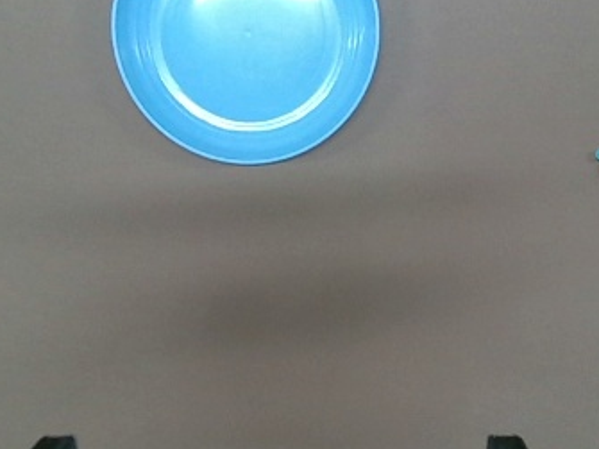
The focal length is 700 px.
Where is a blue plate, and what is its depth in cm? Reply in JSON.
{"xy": [244, 11], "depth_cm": 52.9}
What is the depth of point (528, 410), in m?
0.61
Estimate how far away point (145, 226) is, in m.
0.56
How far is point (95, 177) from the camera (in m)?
0.55
